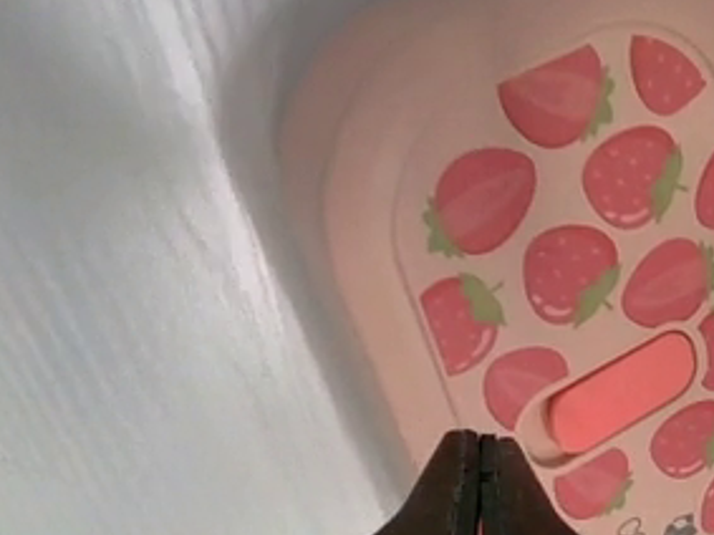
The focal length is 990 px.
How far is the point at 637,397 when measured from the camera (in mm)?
220

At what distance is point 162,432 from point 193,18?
3.76 inches

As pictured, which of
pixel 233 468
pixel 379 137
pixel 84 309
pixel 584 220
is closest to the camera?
pixel 379 137

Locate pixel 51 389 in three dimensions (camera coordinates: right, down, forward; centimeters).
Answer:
(-6.7, 2.7, 22.7)

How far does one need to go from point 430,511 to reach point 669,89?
0.397 ft

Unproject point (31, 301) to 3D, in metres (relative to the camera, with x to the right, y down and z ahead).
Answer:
(-0.068, 0.008, 0.220)

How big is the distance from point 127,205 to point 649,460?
13.3 cm

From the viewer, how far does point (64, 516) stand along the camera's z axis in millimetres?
238

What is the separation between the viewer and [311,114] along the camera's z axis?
0.207 m

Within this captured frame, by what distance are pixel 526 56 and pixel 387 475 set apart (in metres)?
0.128

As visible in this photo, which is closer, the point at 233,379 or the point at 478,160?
the point at 478,160

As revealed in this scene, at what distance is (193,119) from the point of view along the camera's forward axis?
0.713 ft

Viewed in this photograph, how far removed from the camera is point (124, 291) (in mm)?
225

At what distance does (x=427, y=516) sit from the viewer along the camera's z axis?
0.106 metres

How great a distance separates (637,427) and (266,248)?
96 millimetres

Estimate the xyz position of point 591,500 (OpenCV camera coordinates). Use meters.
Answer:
(0.056, 0.056, 0.227)

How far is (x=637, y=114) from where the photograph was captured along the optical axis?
19.5cm

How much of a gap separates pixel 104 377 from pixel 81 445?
0.018 metres

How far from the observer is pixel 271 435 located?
0.249 m

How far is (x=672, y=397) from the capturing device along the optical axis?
22.4 centimetres

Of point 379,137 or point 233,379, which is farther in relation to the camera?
point 233,379

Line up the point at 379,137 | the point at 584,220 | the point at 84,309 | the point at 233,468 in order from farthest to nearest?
the point at 233,468
the point at 84,309
the point at 584,220
the point at 379,137

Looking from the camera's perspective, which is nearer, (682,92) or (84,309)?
(682,92)
